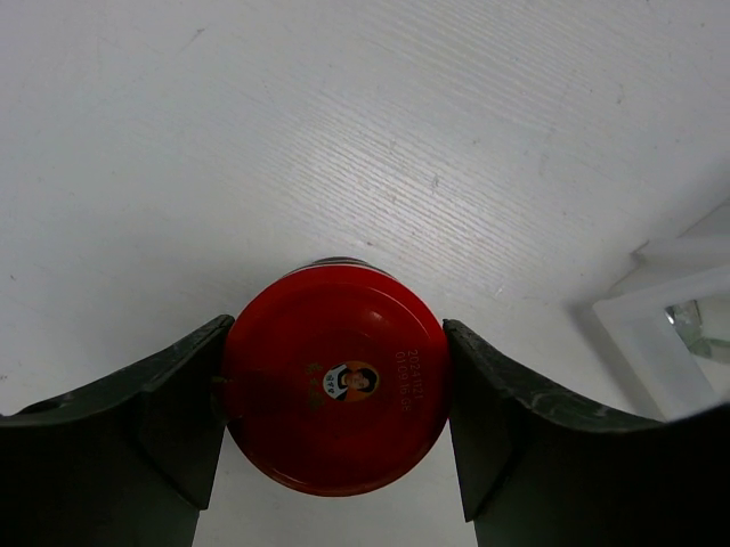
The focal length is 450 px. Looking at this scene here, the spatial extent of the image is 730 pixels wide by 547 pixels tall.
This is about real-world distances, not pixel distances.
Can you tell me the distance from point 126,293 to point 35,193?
72mm

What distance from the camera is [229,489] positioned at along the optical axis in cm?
25.8

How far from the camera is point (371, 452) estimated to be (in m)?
0.118

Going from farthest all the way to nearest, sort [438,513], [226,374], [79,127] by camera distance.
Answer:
1. [438,513]
2. [79,127]
3. [226,374]

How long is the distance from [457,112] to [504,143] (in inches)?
1.27

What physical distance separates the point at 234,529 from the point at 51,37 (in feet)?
0.958

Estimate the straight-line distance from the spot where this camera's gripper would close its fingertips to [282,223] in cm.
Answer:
11.7

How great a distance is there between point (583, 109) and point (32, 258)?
323 millimetres

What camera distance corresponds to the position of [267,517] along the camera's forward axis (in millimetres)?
260

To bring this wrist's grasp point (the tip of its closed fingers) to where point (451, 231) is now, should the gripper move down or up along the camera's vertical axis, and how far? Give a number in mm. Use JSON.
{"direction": "up", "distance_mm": 43}

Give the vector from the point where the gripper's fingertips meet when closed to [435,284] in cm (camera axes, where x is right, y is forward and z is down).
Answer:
(5.1, 10.9, -1.3)

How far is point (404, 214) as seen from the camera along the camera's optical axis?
0.255 metres

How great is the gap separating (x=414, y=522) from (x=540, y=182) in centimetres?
21.5

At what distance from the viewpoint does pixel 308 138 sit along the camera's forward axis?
0.817 ft

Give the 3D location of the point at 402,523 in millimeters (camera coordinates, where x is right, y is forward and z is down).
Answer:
(27, 266, 147)

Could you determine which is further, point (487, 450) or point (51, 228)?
point (51, 228)

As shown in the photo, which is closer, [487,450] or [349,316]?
[487,450]

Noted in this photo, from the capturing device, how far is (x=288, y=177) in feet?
0.818

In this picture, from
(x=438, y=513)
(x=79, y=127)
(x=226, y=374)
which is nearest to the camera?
(x=226, y=374)

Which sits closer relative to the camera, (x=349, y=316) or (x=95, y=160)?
(x=349, y=316)

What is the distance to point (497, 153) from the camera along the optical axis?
0.257m

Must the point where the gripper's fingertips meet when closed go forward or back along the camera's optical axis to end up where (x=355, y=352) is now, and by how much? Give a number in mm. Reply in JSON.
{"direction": "back", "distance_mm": 31}

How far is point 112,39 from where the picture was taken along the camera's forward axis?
0.784ft

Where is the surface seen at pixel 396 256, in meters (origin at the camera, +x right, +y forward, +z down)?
(0.023, 0.256, -0.012)

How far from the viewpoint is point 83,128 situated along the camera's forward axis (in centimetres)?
24.1

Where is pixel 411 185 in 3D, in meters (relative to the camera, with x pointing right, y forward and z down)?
(0.031, 0.254, -0.053)

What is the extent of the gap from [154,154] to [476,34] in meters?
0.192
